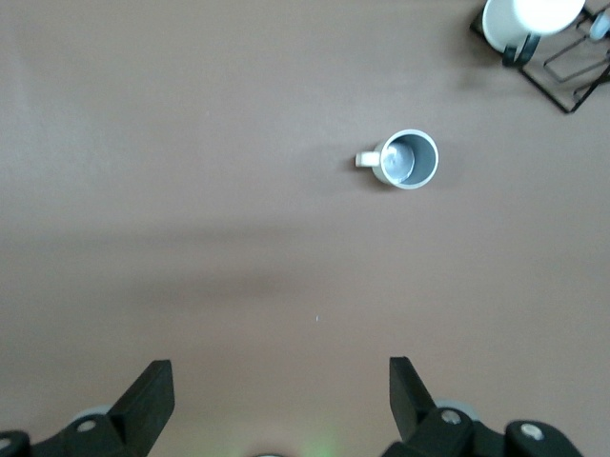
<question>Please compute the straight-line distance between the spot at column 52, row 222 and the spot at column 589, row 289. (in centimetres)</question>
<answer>96 cm</answer>
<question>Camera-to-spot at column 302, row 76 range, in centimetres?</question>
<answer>59 cm</answer>
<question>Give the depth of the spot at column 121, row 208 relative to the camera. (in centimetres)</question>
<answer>62 cm</answer>
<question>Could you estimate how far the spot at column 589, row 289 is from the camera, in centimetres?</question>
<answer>66 cm</answer>
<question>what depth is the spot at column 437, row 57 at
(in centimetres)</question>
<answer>59 cm</answer>
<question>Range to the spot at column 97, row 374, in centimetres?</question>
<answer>67 cm</answer>
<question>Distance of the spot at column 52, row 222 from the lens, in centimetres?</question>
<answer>62 cm</answer>
